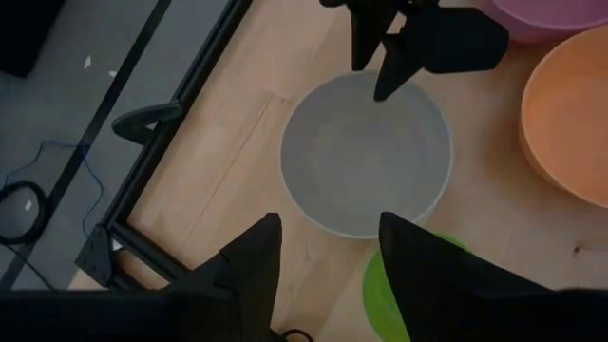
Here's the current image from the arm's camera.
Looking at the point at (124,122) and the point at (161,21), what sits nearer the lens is the point at (124,122).
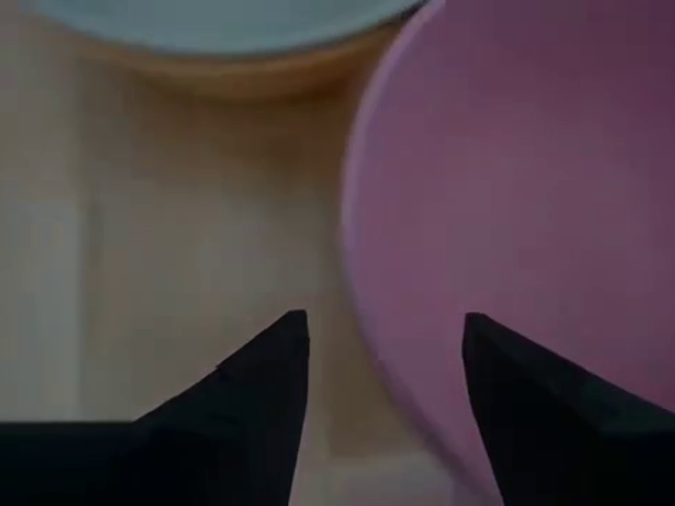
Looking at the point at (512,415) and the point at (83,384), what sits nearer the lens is the point at (512,415).
